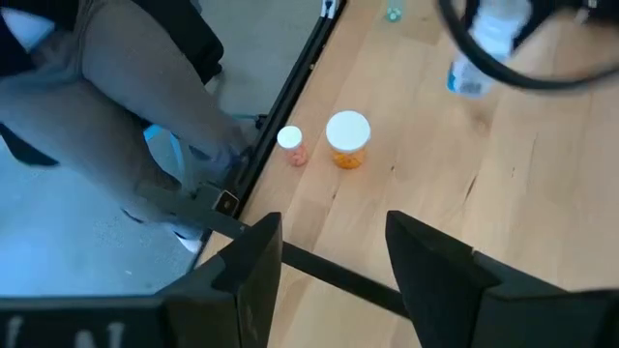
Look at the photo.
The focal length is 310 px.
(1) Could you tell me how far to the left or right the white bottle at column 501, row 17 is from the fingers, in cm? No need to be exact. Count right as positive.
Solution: 14
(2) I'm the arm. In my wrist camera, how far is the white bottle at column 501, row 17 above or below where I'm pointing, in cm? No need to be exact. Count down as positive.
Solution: -8
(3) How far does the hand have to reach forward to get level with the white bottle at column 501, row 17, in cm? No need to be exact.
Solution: 17
